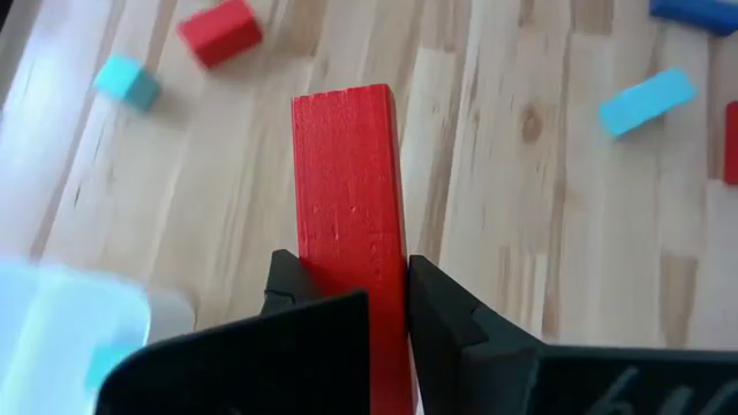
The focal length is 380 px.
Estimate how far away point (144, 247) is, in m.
0.293
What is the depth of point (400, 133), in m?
0.318
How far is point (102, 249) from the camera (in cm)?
29.2
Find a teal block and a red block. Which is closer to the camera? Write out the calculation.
Teal block: pixel (649, 98), depth ≈ 29.9 cm
Red block: pixel (347, 166), depth ≈ 9.7 cm
Compare the depths: 9.7 < 29.9
Closer: red block
